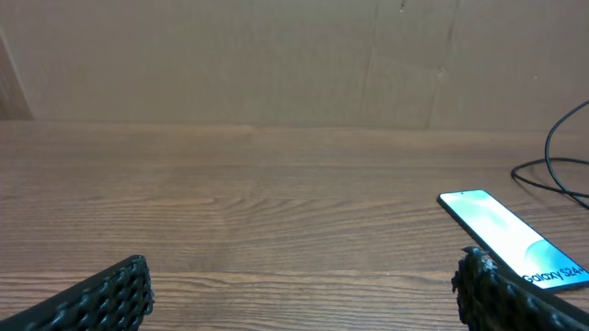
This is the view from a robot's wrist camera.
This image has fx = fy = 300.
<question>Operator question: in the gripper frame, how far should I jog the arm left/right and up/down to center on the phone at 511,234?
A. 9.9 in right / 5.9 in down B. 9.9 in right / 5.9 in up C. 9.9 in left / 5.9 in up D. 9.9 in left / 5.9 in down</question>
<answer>A. 9.9 in right / 5.9 in down</answer>
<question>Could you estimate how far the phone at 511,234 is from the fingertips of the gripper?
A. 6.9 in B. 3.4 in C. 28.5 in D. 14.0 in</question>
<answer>D. 14.0 in</answer>
